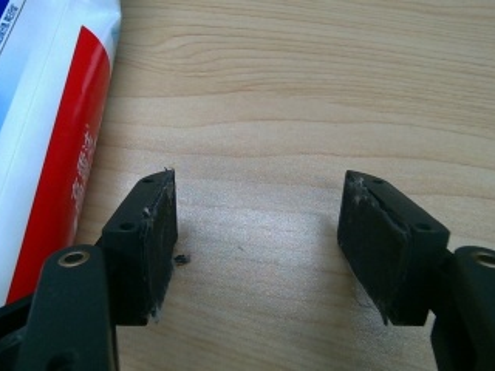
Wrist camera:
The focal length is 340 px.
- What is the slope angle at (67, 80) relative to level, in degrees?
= 36
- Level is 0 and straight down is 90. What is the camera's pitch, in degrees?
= 61
